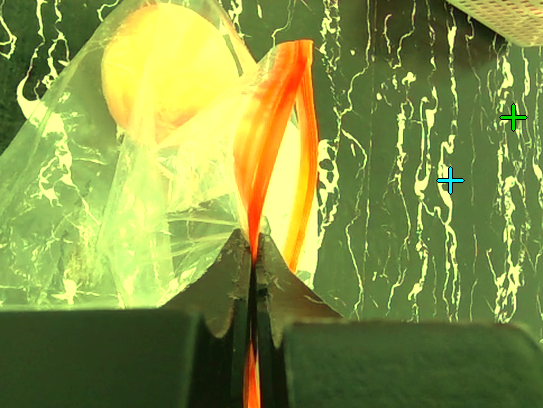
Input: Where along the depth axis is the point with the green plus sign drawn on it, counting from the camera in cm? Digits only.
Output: 56.2
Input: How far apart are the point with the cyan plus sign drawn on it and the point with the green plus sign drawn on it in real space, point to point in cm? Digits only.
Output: 17.2
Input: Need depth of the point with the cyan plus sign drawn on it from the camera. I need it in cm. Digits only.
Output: 47.3
